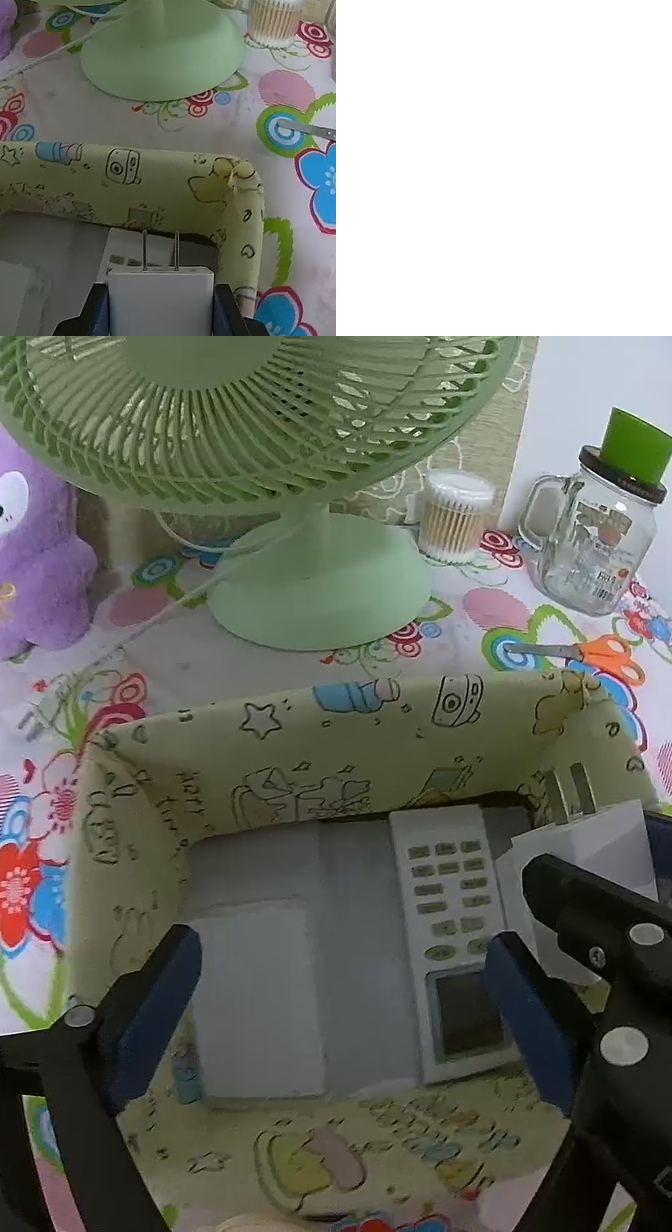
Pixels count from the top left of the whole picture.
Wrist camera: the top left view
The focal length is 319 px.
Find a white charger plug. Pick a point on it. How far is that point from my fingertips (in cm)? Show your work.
Where the fingertips would meet: pixel (162, 300), depth ≈ 12.9 cm
White charger plug: pixel (160, 325), depth ≈ 10.5 cm
Ahead = object depth - fingertip depth = 10.5 - 12.9 = -2.4 cm
Right of the fingertips ≈ -0.1 cm
Down from the fingertips ≈ 0.2 cm
Straight-line distance = √(ahead² + right² + down²) = √((-2.4)² + (-0.1)² + 0.2²) = 2.4 cm
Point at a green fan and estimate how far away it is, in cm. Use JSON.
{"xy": [163, 51], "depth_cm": 27.8}
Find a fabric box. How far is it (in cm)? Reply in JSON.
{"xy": [80, 178], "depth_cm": 16.4}
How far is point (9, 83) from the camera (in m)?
0.318
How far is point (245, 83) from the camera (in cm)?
28.1
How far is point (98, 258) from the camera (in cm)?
22.4
